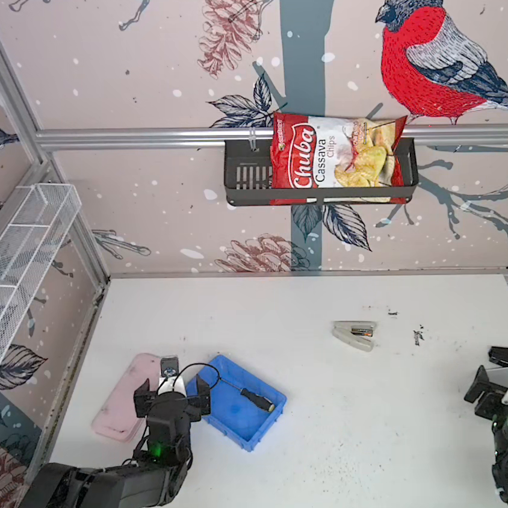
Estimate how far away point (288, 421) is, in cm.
95.5
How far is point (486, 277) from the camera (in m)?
1.236
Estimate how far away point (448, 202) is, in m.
1.118
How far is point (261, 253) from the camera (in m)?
1.228
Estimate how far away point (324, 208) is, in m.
1.131
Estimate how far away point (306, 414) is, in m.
0.963
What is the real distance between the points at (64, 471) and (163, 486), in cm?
19.1
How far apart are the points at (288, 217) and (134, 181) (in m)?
0.389
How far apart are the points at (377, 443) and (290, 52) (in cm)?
80.4
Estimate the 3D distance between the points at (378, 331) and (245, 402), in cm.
38.0
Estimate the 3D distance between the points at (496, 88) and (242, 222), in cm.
64.7
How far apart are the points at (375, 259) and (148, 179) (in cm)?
63.7
